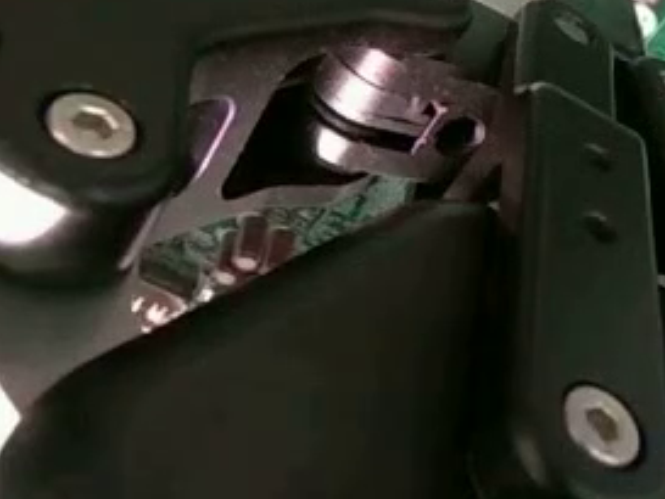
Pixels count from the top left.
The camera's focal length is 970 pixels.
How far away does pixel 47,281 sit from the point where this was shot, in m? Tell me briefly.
The distance between the lens and pixel 47,281 is 0.080 m.
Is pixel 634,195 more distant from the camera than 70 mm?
yes
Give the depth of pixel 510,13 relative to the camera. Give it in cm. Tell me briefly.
From where the picture was taken, pixel 510,13 is about 13.4 cm away.
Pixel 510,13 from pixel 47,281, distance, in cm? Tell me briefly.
Between pixel 510,13 and pixel 47,281, the distance is 8.0 cm.
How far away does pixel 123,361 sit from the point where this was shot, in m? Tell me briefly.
In camera coordinates, pixel 123,361 has a depth of 0.069 m.
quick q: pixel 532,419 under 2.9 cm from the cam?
no
